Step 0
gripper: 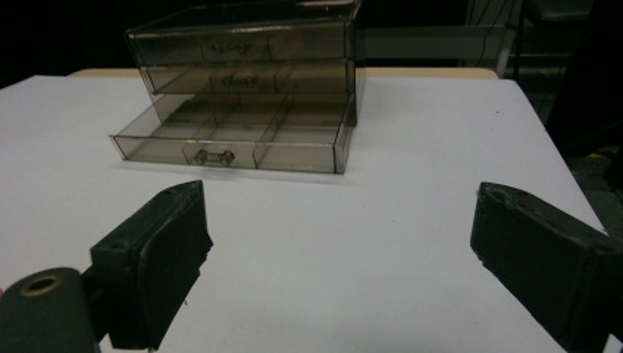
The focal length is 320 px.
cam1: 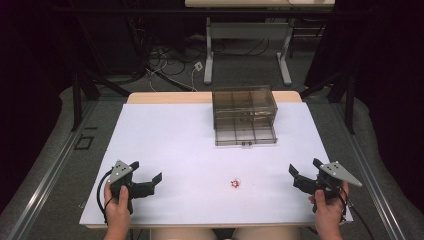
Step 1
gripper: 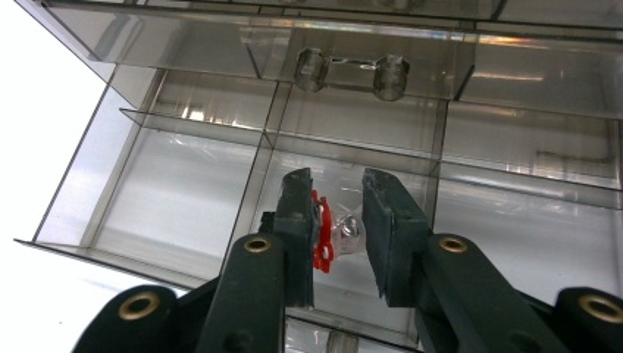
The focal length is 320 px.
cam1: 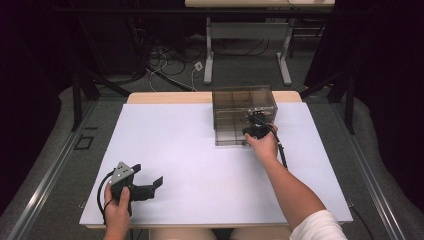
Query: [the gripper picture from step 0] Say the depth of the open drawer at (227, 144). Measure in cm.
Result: The camera is 27.8 cm from the open drawer at (227, 144).
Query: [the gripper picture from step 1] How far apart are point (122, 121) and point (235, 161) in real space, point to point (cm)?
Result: About 7.3 cm.
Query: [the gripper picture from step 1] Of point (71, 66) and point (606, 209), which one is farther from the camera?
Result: Point (71, 66), by depth.
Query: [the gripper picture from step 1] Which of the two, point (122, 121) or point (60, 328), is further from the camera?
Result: Point (122, 121), by depth.
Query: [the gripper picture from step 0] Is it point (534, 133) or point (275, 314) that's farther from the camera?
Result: Point (534, 133), it's more distant.
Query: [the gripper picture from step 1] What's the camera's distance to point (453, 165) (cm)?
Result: The camera is 13.8 cm from point (453, 165).
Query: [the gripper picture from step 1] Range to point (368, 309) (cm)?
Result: About 12.3 cm.
